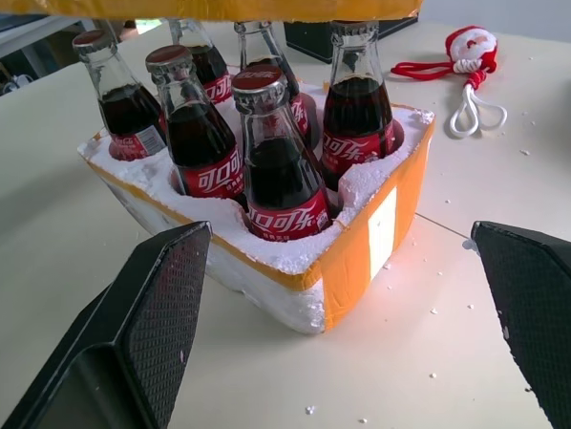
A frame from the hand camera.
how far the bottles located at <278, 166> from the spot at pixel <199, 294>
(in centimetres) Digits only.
11.7
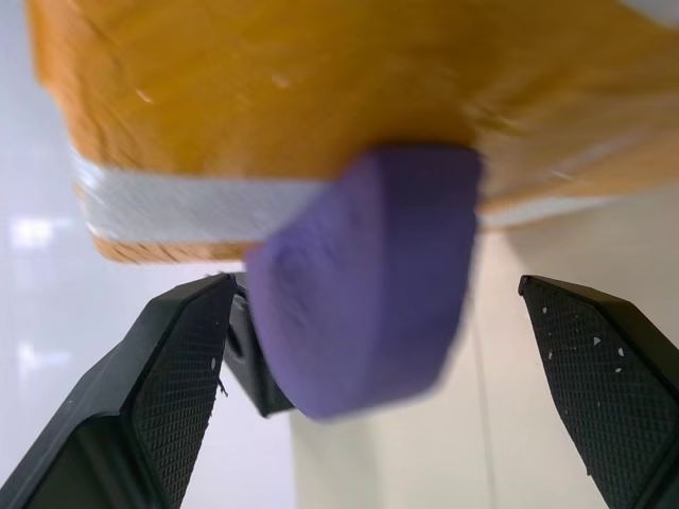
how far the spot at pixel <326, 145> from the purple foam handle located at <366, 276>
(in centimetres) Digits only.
2.2
